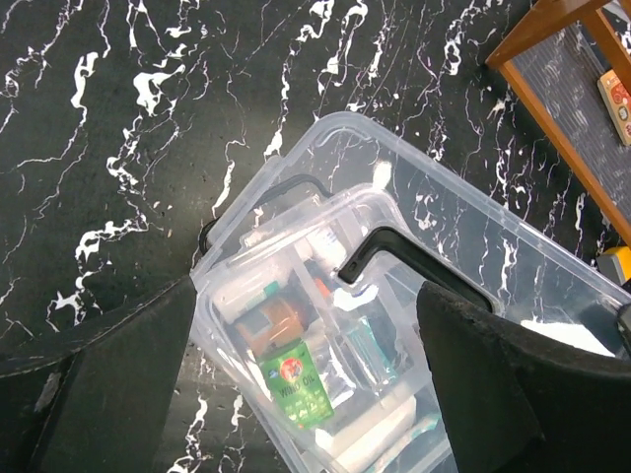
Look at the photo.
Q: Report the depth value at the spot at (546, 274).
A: 49.7 cm
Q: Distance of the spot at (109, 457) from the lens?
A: 8.8 cm
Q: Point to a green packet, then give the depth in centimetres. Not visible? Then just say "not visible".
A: (296, 384), 26.0 cm
